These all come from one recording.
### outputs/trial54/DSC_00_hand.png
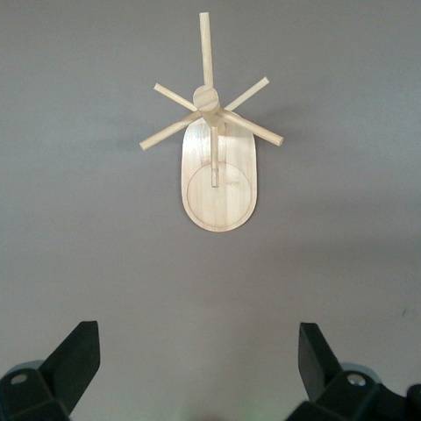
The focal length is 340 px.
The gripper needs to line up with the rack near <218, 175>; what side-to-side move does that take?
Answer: Relative to the jaws, the side-to-side position of the rack near <218, 175> is 0.007 m to the right.
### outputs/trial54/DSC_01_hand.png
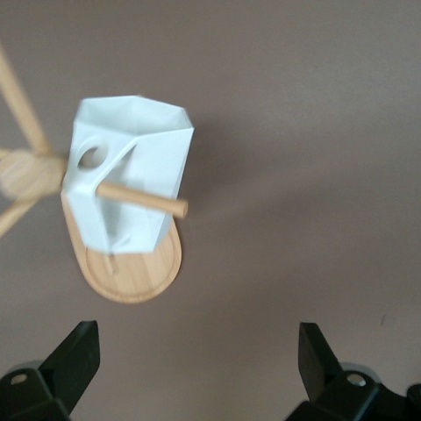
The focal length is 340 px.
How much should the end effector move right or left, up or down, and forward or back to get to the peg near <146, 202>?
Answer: For the tool tip to get to the peg near <146, 202>, move it 0.032 m to the left, 0.066 m up and 0.036 m forward.
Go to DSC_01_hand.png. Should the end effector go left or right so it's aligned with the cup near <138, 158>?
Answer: To line up with the cup near <138, 158>, the gripper must shift left.
